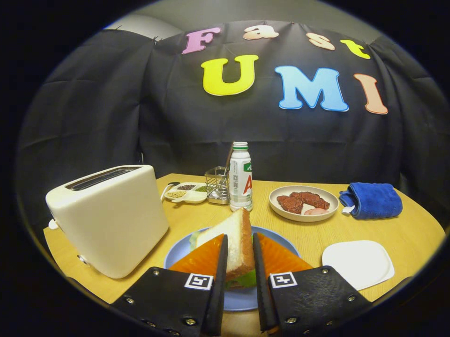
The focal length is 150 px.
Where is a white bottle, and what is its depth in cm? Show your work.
Position in the image: (239, 173)
Edges: (228, 176), (251, 176)
Size in pixels = 251 - 228 = 23 px
Physical size ≈ 5.8 cm
Depth = focal length · physical size / size in pixels = 150 · 5.8 / 23 = 37.8 cm
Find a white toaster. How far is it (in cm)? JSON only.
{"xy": [129, 219], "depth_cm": 17.0}
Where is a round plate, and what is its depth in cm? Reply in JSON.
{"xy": [287, 190], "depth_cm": 49.2}
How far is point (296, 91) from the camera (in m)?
0.571
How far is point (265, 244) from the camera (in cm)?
11.6
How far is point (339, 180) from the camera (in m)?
0.614
